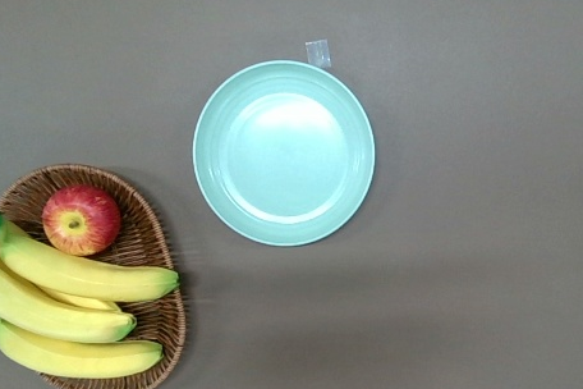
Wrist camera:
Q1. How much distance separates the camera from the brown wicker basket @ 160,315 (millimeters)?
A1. 579

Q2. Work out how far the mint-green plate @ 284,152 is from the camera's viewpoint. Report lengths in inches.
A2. 21.7

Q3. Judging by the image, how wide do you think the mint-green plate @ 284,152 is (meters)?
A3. 0.197

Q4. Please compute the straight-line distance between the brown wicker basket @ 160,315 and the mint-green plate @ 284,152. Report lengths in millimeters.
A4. 239

